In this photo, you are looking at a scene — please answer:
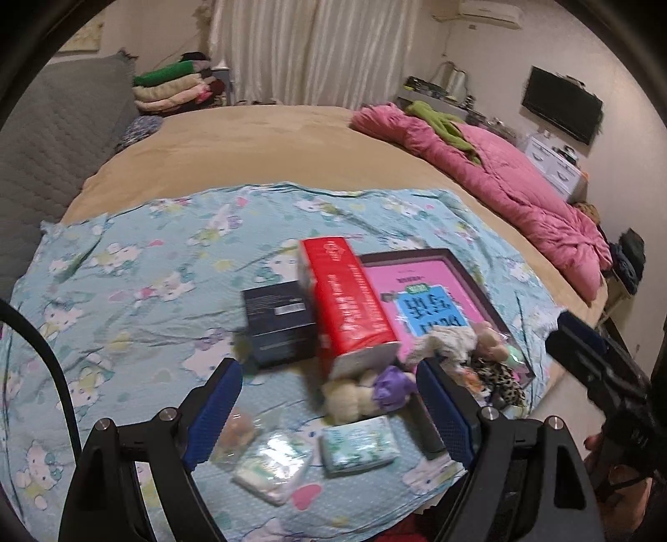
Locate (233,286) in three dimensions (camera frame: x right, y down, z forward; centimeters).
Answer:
(-15.1, -0.8, 37.6)

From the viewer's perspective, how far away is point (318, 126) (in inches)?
40.05

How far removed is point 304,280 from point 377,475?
0.248m

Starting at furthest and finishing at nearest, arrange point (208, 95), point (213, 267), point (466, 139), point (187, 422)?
point (208, 95) → point (466, 139) → point (213, 267) → point (187, 422)

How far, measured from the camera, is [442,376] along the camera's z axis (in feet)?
0.308

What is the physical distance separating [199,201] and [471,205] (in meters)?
0.791

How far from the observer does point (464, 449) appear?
62mm

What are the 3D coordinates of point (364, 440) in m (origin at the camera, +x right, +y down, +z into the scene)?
(0.034, 0.153, 0.230)

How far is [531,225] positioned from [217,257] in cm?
89.8

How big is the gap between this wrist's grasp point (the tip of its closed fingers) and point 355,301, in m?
0.150

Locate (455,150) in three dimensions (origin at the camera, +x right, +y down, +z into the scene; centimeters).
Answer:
(50.0, -56.7, 82.9)

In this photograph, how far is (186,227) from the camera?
1.442 feet

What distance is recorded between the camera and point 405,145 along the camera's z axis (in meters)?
0.945

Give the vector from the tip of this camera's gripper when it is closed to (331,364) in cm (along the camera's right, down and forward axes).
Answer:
(0.0, 3.8, 11.9)

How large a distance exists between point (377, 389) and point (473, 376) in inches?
5.00

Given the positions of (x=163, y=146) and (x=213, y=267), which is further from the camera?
(x=163, y=146)

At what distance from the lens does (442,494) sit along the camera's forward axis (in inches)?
9.05

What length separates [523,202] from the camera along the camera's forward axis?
2.100ft

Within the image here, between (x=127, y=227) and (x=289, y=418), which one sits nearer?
(x=289, y=418)

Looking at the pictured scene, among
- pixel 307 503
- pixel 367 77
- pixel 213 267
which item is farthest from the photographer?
pixel 367 77

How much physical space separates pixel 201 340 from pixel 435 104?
10.332ft

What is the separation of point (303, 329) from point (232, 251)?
0.763 ft

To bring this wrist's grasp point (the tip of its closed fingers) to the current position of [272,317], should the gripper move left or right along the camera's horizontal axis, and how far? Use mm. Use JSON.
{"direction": "left", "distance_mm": 65}

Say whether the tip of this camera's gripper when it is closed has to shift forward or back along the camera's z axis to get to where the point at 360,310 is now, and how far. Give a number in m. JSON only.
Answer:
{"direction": "forward", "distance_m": 0.138}

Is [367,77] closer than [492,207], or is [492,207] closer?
[492,207]

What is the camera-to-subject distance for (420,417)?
0.263 meters

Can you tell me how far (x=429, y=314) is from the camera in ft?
1.258
